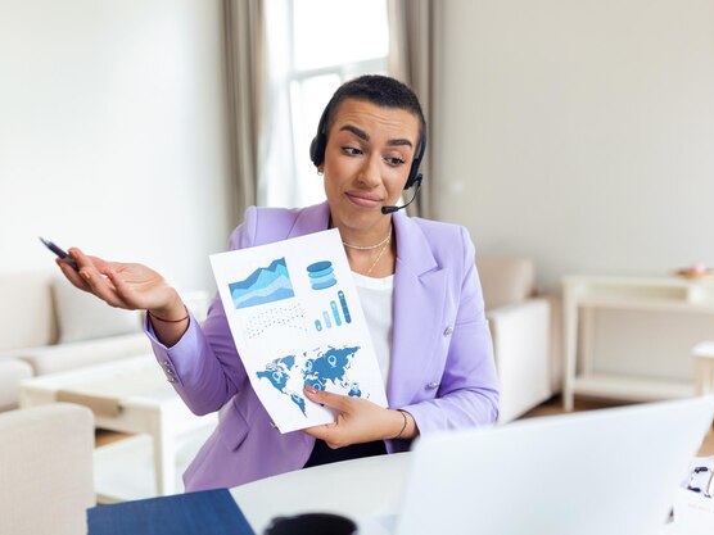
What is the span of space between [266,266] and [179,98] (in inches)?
187

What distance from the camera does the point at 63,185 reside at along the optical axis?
4.52 metres

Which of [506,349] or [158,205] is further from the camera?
[158,205]

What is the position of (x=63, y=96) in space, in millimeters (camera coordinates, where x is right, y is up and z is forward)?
(-1892, 1101, 4524)

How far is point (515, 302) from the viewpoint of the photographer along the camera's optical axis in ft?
13.4

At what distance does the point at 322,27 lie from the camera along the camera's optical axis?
5444 millimetres

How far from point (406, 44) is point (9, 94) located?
8.30ft

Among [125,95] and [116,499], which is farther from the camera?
[125,95]

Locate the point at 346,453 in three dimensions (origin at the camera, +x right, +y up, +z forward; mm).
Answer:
(-17, -298, 1113)

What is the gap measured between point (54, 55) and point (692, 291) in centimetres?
406

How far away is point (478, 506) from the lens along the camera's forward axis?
49 centimetres

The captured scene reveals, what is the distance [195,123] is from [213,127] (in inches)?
7.8

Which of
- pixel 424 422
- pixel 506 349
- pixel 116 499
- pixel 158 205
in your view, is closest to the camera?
pixel 424 422

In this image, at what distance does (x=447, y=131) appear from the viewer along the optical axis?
4797mm

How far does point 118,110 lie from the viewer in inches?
193

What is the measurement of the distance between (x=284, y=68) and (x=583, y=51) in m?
2.46

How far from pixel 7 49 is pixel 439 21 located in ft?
8.97

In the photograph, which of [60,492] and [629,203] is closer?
[60,492]

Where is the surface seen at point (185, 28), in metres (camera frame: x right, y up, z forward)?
(-1.34, 1.87, 5.46)

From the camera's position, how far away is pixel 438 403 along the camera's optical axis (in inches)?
44.0

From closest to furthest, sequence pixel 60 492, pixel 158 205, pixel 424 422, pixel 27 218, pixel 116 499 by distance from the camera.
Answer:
pixel 424 422 → pixel 60 492 → pixel 116 499 → pixel 27 218 → pixel 158 205

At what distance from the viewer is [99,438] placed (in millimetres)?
3716

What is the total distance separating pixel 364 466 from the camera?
979mm
